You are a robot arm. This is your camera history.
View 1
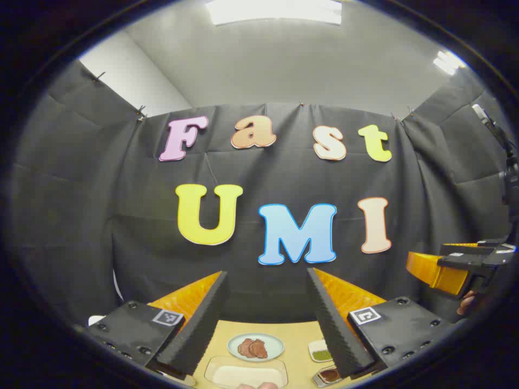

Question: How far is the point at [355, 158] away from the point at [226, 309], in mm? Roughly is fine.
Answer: 1121 mm

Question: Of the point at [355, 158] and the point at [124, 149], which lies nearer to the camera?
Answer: The point at [355, 158]

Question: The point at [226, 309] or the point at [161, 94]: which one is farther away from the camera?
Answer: The point at [161, 94]

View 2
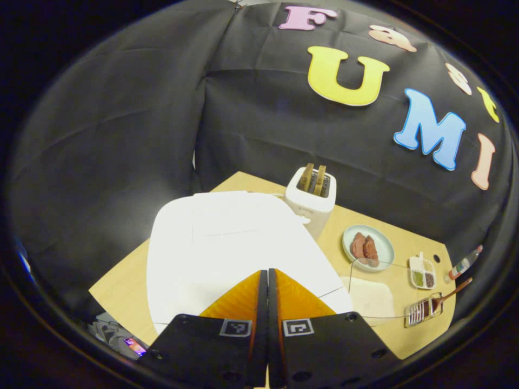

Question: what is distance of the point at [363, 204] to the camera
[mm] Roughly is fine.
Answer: 703 mm

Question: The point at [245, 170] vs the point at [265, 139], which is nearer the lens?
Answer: The point at [265, 139]

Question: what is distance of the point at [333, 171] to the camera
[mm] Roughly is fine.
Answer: 702 mm

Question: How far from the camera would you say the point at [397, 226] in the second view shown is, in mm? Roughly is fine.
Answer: 655 mm

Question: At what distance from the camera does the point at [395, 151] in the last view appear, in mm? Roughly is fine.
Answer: 526 mm

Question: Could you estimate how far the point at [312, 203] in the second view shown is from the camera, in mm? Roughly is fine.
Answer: 428 mm

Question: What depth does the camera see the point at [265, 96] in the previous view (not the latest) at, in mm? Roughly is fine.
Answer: 2158 mm

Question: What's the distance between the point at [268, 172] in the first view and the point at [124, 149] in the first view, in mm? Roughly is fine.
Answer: 1086 mm

